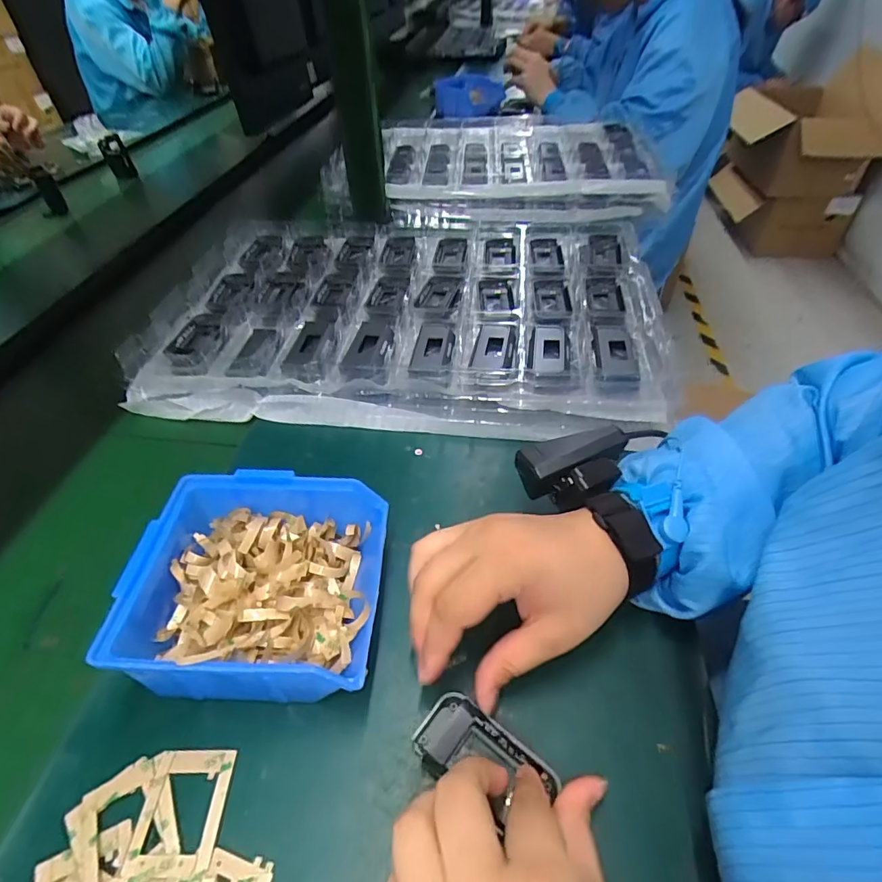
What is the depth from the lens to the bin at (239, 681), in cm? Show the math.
Edge pixels: (112, 593), (379, 593)
Actual size across the line of sight ≈ 16.0 cm
Apparent size = 379 - 112 = 267 px
Focal length ≈ 490 px
Distance from the camera = focal length * actual size / apparent size = 490 * 16.0 / 267 = 29.4 cm
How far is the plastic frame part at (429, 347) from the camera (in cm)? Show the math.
Edge pixels: (438, 322), (428, 372)
Actual size across the line of sight ≈ 4.8 cm
Apparent size = sqrt((438 - 428)^2 + (372 - 322)^2) = 51 px
Distance from the camera = focal length * actual size / apparent size = 490 * 4.8 / 51 = 46.1 cm
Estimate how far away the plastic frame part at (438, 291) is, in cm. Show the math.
Edge pixels: (418, 294), (461, 294)
Actual size across the line of sight ≈ 4.7 cm
Apparent size = 461 - 418 = 43 px
Distance from the camera = focal length * actual size / apparent size = 490 * 4.7 / 43 = 53.6 cm
